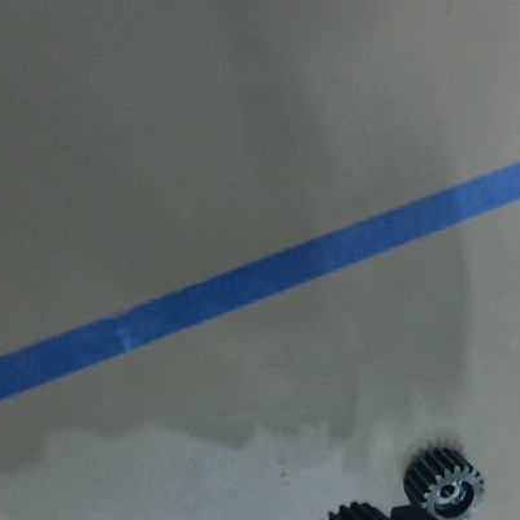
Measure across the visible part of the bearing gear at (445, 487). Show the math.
Physical size ≈ 2.3 cm
Edge pixels: (416, 458), (472, 514)
Size in the image = sqrt((472 - 416)^2 + (514 - 458)^2) = 79 px
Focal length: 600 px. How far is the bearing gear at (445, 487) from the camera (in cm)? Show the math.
Distance = focal length * physical size / size in the image = 600 * 2.3 / 79 = 17.5 cm
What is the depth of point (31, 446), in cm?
14.4
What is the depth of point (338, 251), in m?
0.15
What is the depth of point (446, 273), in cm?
16.5
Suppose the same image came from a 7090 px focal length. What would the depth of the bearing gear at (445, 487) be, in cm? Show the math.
Distance = focal length * physical size / size in the image = 7090 * 2.3 / 79 = 206.4 cm
